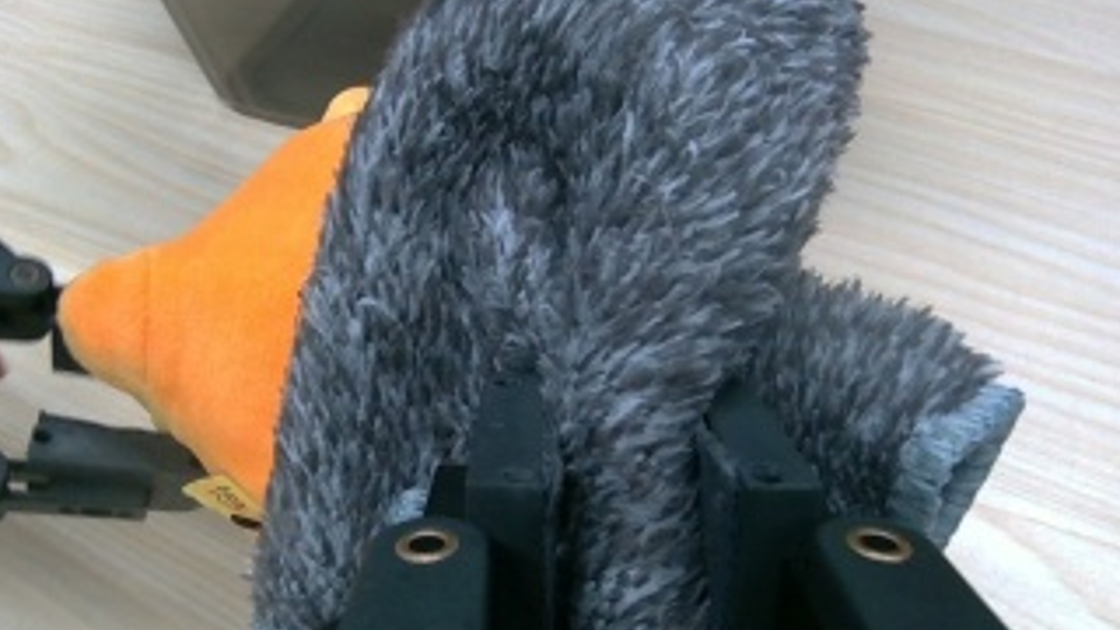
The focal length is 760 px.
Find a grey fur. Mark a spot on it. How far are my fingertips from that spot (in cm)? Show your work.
Where the fingertips would meet: at (604, 433), depth ≈ 11.2 cm
Grey fur: at (628, 218), depth ≈ 8.8 cm
Ahead = object depth − fingertip depth = 8.8 − 11.2 = -2.4 cm
Right of the fingertips ≈ 0.1 cm
Down from the fingertips ≈ -2.6 cm
Total distance = √(ahead² + right² + down²) = √((-2.4)² + 0.1² + (-2.6)²) = 3.5 cm
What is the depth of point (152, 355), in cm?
13.6
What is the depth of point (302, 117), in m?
0.297
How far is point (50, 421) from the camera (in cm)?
14.0
